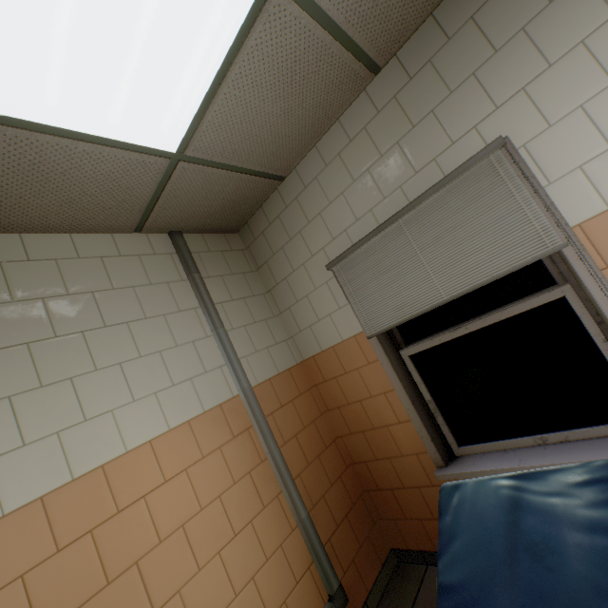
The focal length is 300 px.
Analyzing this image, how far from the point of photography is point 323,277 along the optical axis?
8.38 ft

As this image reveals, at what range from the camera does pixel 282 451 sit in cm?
234

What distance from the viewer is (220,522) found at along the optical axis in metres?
1.85

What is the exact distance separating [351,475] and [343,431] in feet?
1.26

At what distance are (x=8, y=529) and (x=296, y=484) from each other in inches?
63.7

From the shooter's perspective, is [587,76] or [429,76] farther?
[429,76]

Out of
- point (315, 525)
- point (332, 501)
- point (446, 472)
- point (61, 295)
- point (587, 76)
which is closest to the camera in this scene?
point (587, 76)

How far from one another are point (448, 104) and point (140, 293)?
232 cm

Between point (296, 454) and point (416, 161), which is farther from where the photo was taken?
point (296, 454)

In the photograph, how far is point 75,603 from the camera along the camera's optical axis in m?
1.33

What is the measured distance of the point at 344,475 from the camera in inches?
104

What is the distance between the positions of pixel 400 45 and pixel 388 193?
0.85 m

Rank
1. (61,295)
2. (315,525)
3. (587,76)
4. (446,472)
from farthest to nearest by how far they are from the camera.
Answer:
1. (315,525)
2. (446,472)
3. (61,295)
4. (587,76)

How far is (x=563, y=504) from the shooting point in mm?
1125

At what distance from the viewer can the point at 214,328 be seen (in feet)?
7.77

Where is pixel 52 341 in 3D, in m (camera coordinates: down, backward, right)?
(0.21, -1.70, -1.40)

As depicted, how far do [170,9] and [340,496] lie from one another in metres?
3.14

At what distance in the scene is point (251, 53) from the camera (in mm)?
1474

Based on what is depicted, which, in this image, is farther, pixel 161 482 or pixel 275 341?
pixel 275 341

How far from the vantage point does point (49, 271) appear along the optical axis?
1840 mm

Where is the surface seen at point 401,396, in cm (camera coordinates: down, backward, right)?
(69, -228, 73)

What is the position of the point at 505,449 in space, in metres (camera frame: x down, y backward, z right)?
(0.97, -2.02, 1.34)

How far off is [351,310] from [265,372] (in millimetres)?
895
